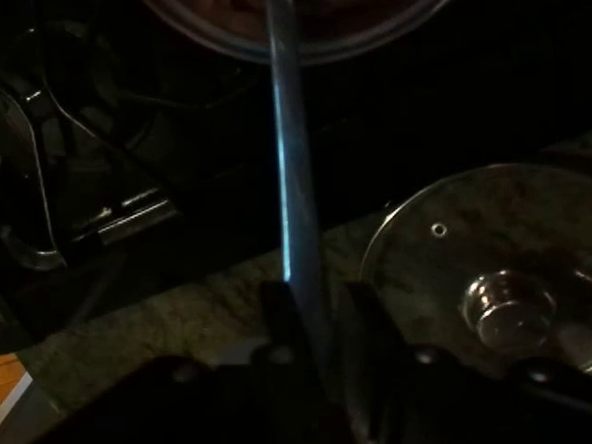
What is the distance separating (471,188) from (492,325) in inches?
3.69

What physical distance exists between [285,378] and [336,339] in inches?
1.97

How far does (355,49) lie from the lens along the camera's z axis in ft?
1.04

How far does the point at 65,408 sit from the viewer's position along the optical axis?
0.63 metres

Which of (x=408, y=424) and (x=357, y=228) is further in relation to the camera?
(x=357, y=228)

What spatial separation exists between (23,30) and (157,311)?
247mm

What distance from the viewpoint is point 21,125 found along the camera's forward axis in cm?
45.8

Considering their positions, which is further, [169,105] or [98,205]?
[98,205]

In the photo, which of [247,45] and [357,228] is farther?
[357,228]

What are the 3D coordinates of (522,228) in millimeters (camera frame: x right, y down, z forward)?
(149, 6, 485)

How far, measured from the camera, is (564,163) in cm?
47.0

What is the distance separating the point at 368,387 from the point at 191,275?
397 mm

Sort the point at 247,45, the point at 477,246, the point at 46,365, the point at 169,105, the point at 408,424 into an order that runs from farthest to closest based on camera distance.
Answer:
the point at 46,365 > the point at 477,246 > the point at 169,105 > the point at 247,45 > the point at 408,424

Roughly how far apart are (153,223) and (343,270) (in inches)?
5.72

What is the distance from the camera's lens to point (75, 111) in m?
0.43

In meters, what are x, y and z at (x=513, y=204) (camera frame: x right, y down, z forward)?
(0.140, -0.010, 0.478)

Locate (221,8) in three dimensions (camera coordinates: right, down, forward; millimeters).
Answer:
(-39, -110, 357)

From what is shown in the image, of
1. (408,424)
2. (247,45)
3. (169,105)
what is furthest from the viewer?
(169,105)

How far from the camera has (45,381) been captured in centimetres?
61.4

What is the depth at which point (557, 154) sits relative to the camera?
468 mm

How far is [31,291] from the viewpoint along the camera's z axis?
55.9 centimetres

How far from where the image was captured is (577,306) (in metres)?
0.50

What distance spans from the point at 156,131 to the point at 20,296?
21.6 centimetres
